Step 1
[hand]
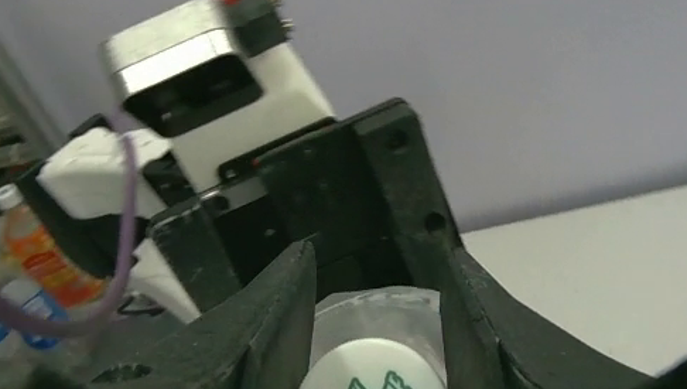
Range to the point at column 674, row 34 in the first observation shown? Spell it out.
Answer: sixty-eight centimetres
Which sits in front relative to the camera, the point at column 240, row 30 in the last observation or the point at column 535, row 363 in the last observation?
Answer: the point at column 535, row 363 in the last observation
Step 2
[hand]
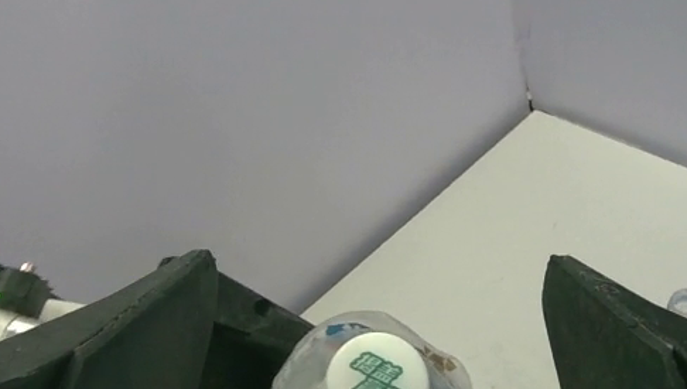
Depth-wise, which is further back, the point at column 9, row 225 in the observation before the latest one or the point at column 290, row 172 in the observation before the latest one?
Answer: the point at column 9, row 225 in the observation before the latest one
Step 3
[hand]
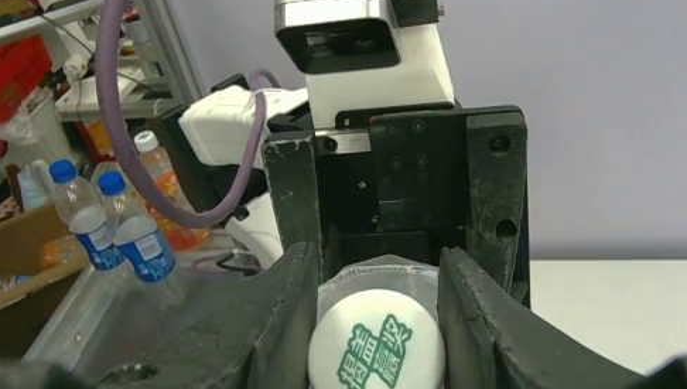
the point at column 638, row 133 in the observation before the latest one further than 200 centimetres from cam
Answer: nope
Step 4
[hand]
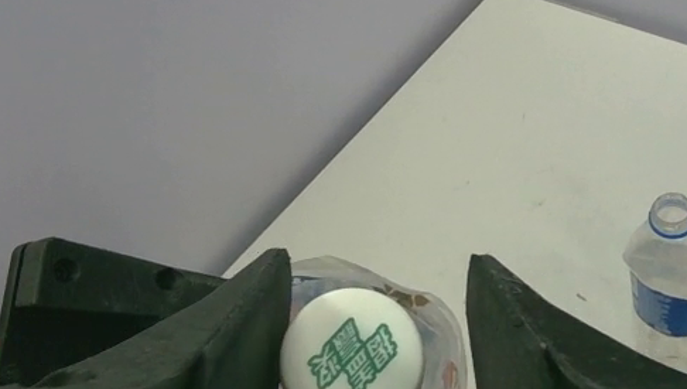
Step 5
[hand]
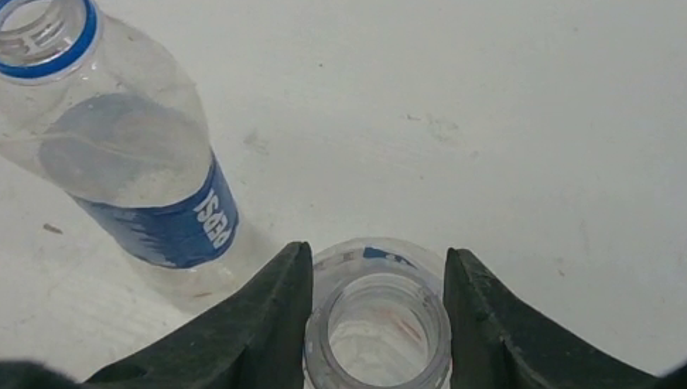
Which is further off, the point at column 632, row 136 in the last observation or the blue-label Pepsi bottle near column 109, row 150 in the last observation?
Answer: the point at column 632, row 136 in the last observation
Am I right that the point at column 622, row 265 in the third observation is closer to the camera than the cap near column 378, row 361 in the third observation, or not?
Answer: nope
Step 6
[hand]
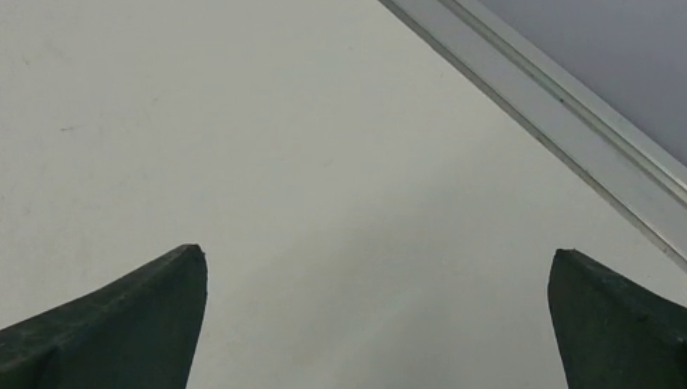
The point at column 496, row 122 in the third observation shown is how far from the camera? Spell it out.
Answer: twenty-three centimetres
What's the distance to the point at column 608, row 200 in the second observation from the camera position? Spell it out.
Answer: eighty-five centimetres
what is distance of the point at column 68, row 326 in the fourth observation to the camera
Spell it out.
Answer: twenty-one centimetres
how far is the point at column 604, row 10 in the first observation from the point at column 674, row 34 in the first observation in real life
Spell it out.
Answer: ten centimetres
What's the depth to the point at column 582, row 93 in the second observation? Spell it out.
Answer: ninety-three centimetres
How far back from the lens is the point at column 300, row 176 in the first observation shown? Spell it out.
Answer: twenty-two centimetres
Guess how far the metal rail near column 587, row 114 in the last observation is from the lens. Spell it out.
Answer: thirty-two centimetres
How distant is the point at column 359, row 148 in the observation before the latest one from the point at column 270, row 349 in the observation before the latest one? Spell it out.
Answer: thirty-one centimetres
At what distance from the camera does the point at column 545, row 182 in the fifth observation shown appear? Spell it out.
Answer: thirty-nine centimetres
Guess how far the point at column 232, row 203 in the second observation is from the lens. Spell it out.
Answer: seventy-eight centimetres
